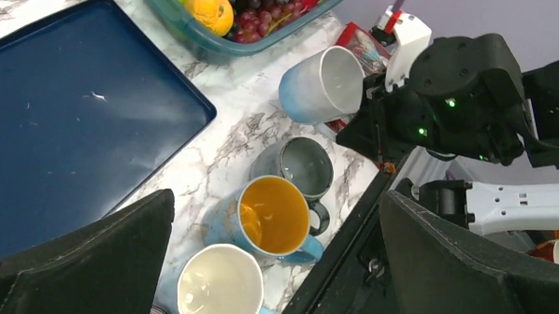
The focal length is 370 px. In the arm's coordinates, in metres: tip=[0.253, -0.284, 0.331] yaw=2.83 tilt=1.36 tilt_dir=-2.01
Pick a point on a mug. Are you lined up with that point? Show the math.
Mug: at (263, 217)
Going straight down, the gripper lands at: (135, 277)
Error right in the image ~ 0.129 m
Error up in the image ~ 0.076 m
Image right, in the arm's axes = (cos(yaw), sin(yaw)) = (cos(2.83), sin(2.83)) = (-0.952, 0.307)
Image up, in the arm's axes = (-sin(yaw), cos(yaw)) = (-0.307, -0.952)
Move = error right * image right + error up * image up = 0.129 * (-0.952, 0.307) + 0.076 * (-0.307, -0.952) = (-0.146, -0.033) m
Target = tip + move = (0.253, -0.284) + (-0.146, -0.033) = (0.107, -0.317) m
Distance to move = sqrt((-0.146)**2 + (-0.033)**2) = 0.150 m
Lined up (within 0.02 m)? 0.150 >= 0.02, so no
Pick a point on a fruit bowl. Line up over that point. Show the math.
Fruit bowl: at (210, 49)
Going straight down, the gripper lands at: (135, 277)
Error right in the image ~ 0.028 m
Error up in the image ~ 0.265 m
Image right, in the arm's axes = (cos(yaw), sin(yaw)) = (cos(2.83), sin(2.83)) = (-0.952, 0.307)
Image up, in the arm's axes = (-sin(yaw), cos(yaw)) = (-0.307, -0.952)
Move = error right * image right + error up * image up = 0.028 * (-0.952, 0.307) + 0.265 * (-0.307, -0.952) = (-0.108, -0.244) m
Target = tip + move = (0.253, -0.284) + (-0.108, -0.244) = (0.145, -0.528) m
Distance to move = sqrt((-0.108)**2 + (-0.244)**2) = 0.267 m
Lined up to begin with (within 0.02 m)? 0.267 >= 0.02, so no
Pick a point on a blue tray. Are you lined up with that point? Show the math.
Blue tray: at (93, 107)
Going straight down, the gripper lands at: (135, 277)
Error right in the image ~ -0.083 m
Error up in the image ~ 0.185 m
Image right, in the arm's axes = (cos(yaw), sin(yaw)) = (cos(2.83), sin(2.83)) = (-0.952, 0.307)
Image up, in the arm's axes = (-sin(yaw), cos(yaw)) = (-0.307, -0.952)
Move = error right * image right + error up * image up = -0.083 * (-0.952, 0.307) + 0.185 * (-0.307, -0.952) = (0.022, -0.202) m
Target = tip + move = (0.253, -0.284) + (0.022, -0.202) = (0.275, -0.486) m
Distance to move = sqrt(0.022**2 + (-0.202)**2) = 0.203 m
Lined up (within 0.02 m)? 0.203 >= 0.02, so no
